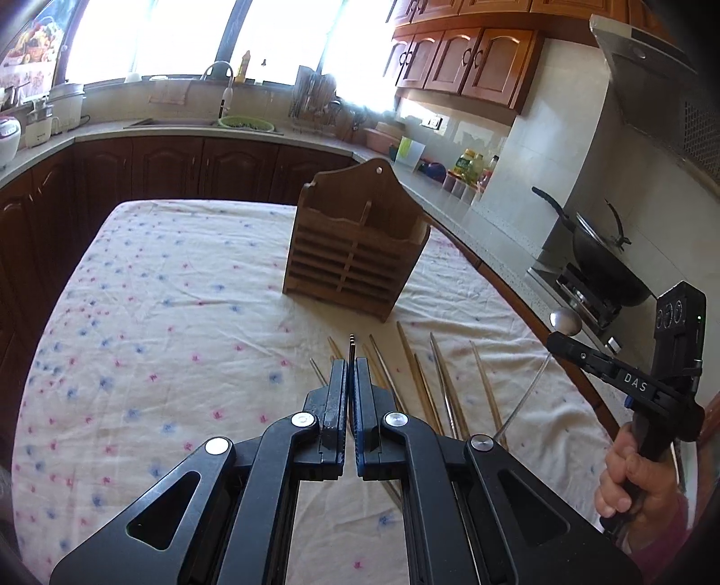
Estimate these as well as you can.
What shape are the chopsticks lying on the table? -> They are long, thin and straight.
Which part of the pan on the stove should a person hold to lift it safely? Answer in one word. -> Handle
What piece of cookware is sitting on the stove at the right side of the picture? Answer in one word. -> Wok
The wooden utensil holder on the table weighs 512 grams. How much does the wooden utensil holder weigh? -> The wooden utensil holder weighs 512 grams.
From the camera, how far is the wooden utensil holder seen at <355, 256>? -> Approximately 31.2cm
